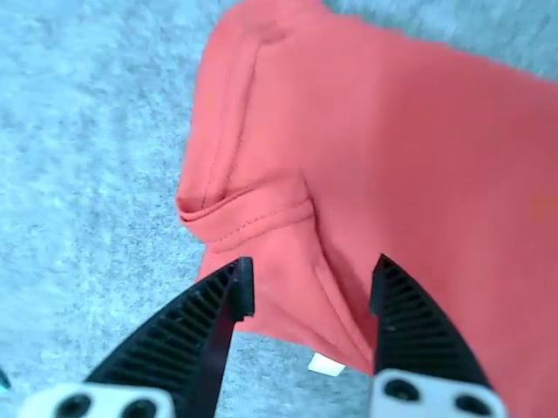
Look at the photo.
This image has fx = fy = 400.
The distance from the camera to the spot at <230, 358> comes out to 19.7 centimeters.
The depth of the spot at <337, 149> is 15.5 centimeters.
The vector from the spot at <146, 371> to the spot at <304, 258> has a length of 9.2 centimeters.
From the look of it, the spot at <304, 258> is 16.5 centimeters from the camera.
